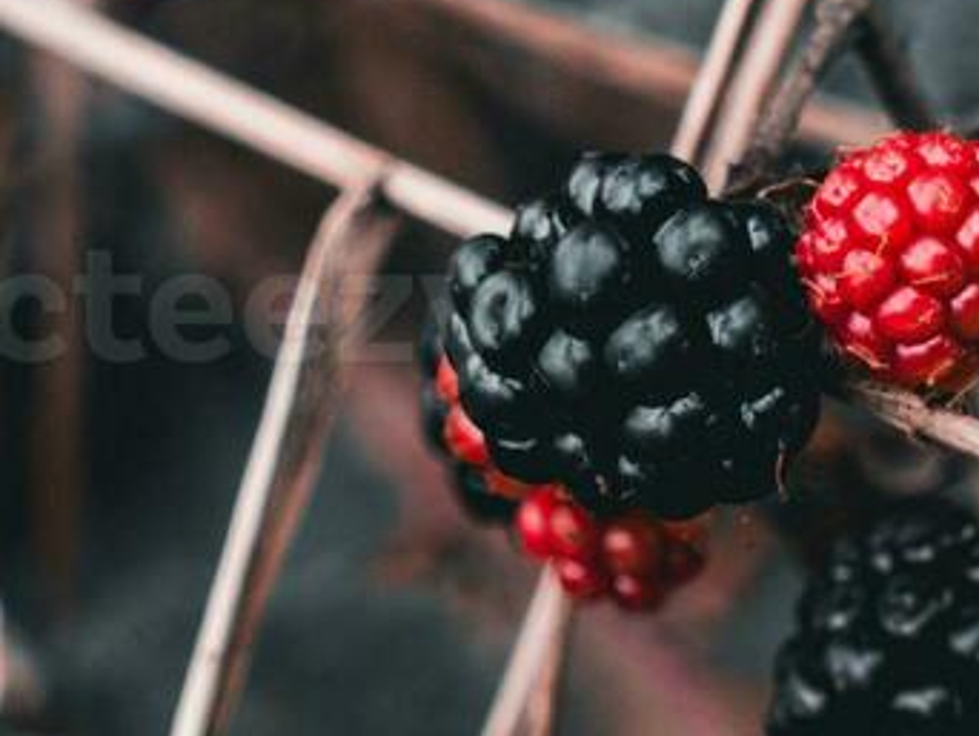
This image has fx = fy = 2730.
<question>Find the depth of the dry grass blade at 261,528.</question>
<answer>16.6 cm</answer>
<question>Camera distance of the ripe black blackberry at 636,342?</question>
<answer>12.9 cm</answer>
<question>distance camera point 963,683</question>
<answer>14.5 cm</answer>
<question>Point 299,622 or point 634,428, which one's closer?</question>
<answer>point 634,428</answer>
<question>Check whether the distance from the camera to point 854,677 exceeds 9 cm.</question>
<answer>yep</answer>
